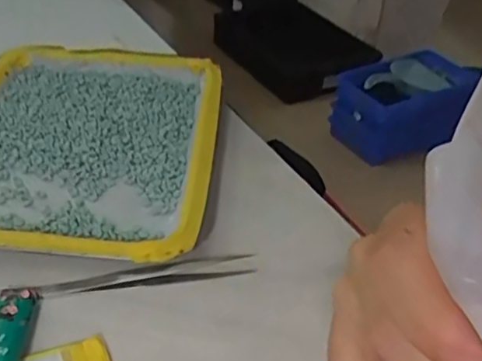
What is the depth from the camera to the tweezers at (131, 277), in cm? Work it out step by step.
Edges: (36, 292), (253, 269)
Physical span across the line of sight ≈ 12.3 cm
Apparent span = √((253 − 36)² + (292 − 269)²) = 218 px
Focal length ≈ 610 px
Depth = focal length × physical span ÷ apparent span = 610 × 12.3 ÷ 218 = 34.4 cm
